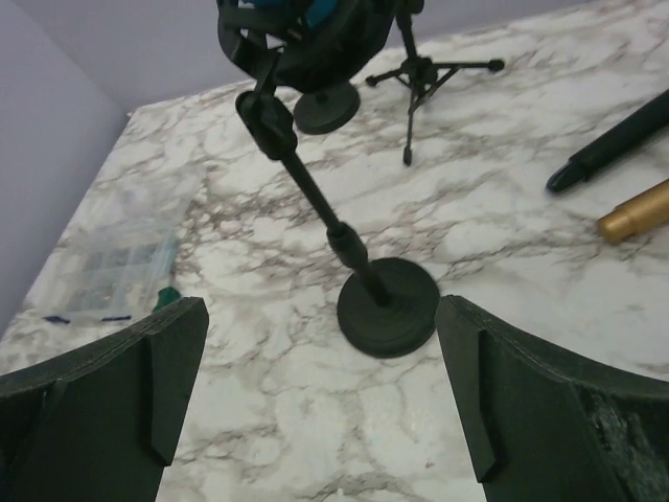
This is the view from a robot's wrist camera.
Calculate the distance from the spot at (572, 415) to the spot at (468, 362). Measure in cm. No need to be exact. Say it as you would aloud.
Five centimetres.

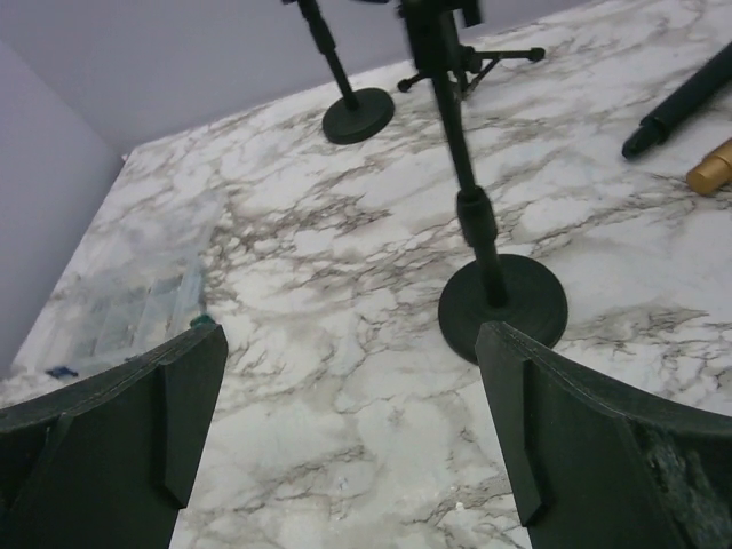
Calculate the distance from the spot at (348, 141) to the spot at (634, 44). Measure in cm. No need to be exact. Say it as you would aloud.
Thirty-seven centimetres.

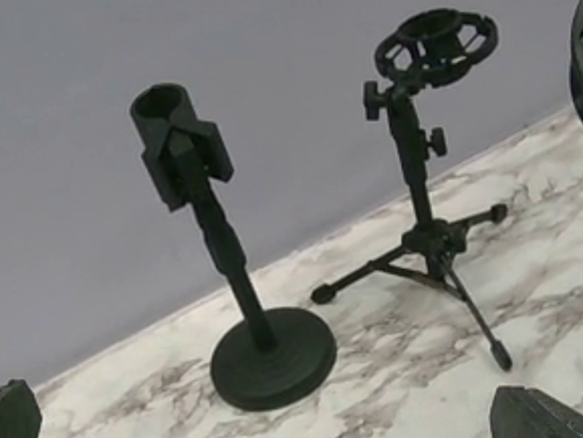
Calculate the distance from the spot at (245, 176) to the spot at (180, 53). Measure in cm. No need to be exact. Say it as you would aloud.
Thirteen centimetres.

